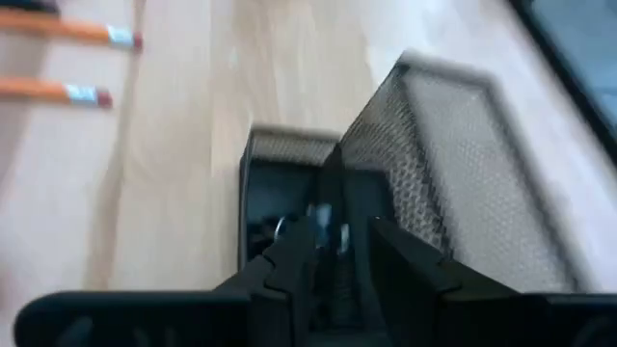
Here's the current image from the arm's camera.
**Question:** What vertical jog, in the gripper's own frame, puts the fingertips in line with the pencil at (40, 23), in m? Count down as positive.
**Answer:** -0.075

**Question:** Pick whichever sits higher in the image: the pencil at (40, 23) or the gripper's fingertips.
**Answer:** the pencil at (40, 23)

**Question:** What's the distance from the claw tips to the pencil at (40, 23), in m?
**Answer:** 0.217

